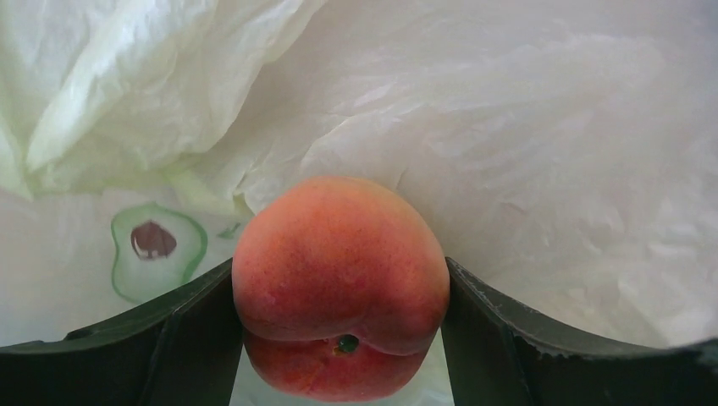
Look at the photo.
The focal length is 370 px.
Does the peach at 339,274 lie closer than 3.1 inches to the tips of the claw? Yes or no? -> Yes.
